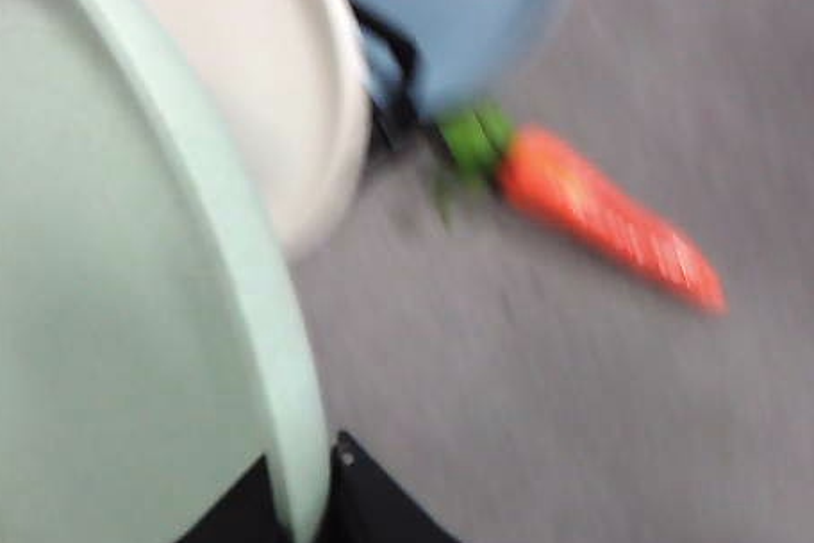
If this photo were placed immediately to the left of another photo, would the carrot be closer to the join than to this photo's outer edge?
yes
Which side of the carrot do I nudge, left or right, so it ends up farther from the middle of the image?
left
